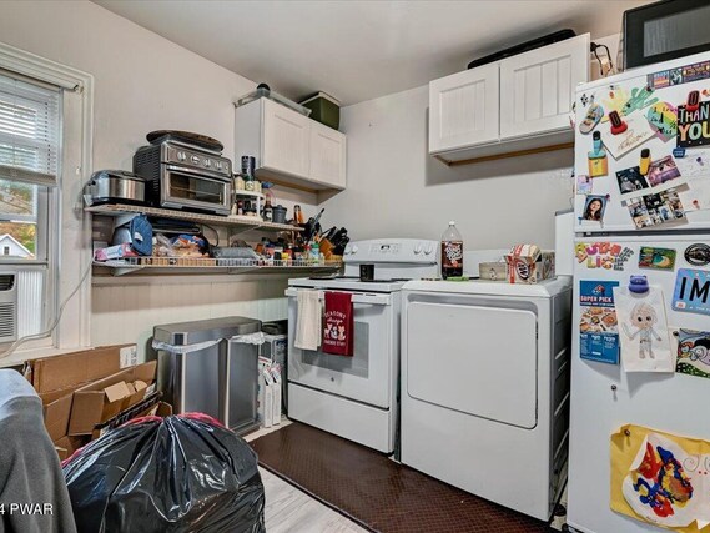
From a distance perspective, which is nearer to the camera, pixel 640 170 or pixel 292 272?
pixel 640 170

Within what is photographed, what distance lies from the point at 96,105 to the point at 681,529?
10.6 ft

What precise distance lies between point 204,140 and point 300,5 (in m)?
0.92

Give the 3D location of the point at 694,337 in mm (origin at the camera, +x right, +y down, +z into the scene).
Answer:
(1135, 238, 1220)

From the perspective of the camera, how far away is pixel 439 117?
2518 mm

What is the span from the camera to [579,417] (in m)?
1.47

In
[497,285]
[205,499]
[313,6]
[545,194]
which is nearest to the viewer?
[205,499]

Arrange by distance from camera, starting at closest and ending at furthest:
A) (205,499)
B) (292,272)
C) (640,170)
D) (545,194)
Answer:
(205,499) → (640,170) → (545,194) → (292,272)

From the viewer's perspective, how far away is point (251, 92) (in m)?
2.80

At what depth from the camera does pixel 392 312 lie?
2.12 metres

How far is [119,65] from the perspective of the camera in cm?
216

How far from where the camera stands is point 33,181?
6.05 feet

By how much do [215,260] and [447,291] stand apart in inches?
53.6

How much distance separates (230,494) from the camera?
98cm

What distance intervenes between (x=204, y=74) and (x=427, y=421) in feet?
8.77

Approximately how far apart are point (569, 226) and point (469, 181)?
0.92 m

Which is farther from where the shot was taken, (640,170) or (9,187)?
(9,187)

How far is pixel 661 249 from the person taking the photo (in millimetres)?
1275

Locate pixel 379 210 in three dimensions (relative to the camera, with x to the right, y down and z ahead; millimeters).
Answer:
(220, -489, 3209)

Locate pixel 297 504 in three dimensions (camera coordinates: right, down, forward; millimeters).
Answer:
(-267, 1113, 1721)

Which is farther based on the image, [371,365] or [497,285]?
[371,365]

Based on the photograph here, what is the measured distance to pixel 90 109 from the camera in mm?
2007

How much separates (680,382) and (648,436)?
228 millimetres
